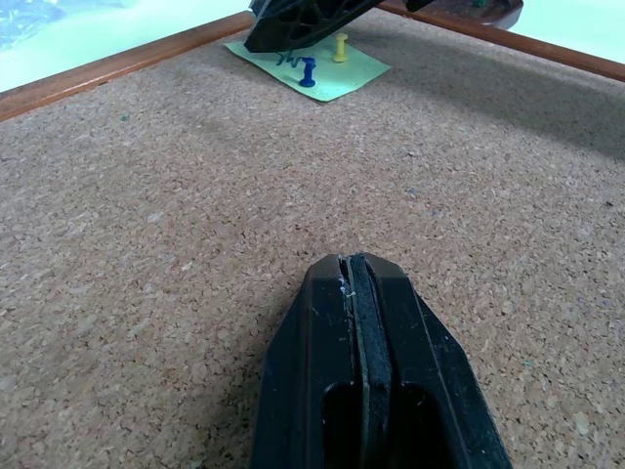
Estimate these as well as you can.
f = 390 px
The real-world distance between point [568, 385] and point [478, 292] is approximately 3.1 cm.
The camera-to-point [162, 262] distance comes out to 11.2 cm.
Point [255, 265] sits 11.3 cm from the camera.
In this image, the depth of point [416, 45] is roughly 22.5 cm.
